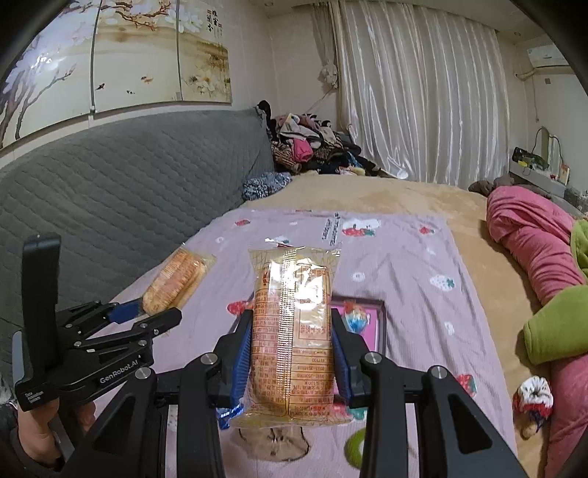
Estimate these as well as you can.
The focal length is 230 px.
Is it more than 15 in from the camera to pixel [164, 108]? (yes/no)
Yes.
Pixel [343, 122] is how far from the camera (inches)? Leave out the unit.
84.0
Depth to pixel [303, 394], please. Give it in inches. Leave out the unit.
3.2
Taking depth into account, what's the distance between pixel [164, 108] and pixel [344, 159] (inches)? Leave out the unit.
57.1
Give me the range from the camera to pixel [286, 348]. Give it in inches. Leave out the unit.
3.6
